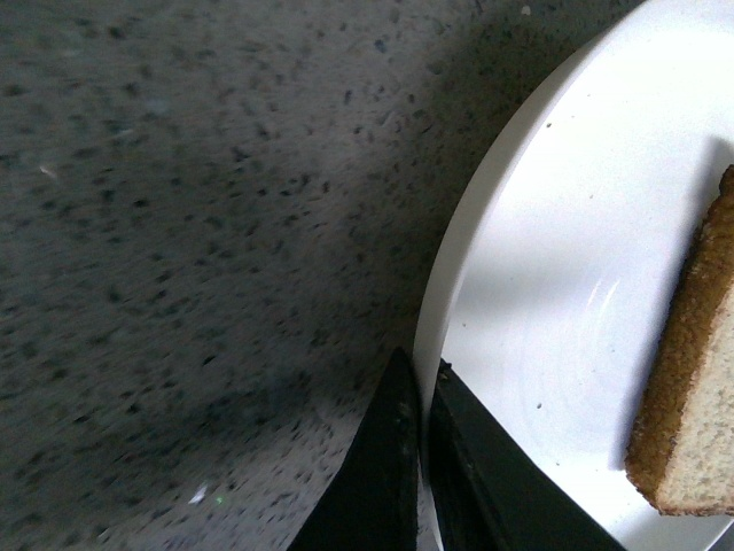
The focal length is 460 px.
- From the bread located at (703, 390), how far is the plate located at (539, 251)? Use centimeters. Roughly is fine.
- Best guess: 8 cm.
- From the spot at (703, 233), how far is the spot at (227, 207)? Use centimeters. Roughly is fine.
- Best guess: 14 cm.
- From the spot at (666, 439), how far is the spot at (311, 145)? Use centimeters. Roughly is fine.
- Best guess: 14 cm.
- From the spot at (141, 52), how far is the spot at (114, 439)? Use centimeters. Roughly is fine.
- Best guess: 7 cm.
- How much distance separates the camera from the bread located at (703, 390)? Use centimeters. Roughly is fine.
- Looks like 14 cm.
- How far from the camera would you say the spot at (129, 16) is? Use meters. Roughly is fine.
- The depth is 0.07 m.
